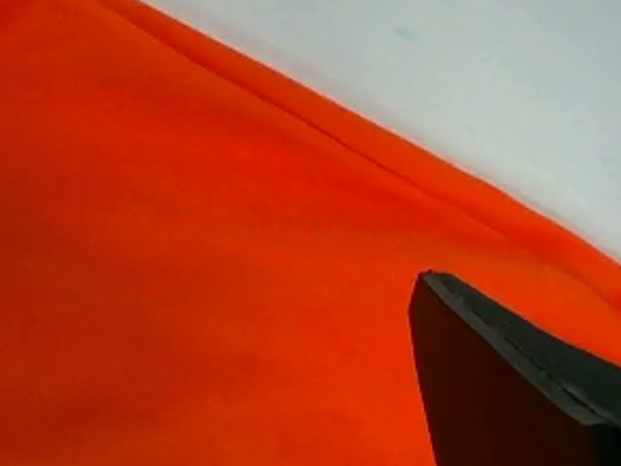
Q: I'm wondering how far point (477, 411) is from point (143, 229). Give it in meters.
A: ~0.115 meters.
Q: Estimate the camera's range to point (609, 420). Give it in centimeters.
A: ~8.5 centimeters.
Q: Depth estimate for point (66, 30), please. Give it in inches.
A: ~7.3 inches.
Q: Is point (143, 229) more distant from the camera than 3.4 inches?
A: Yes.
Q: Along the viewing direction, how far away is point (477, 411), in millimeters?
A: ~117 millimeters.
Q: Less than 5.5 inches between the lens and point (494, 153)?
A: No.
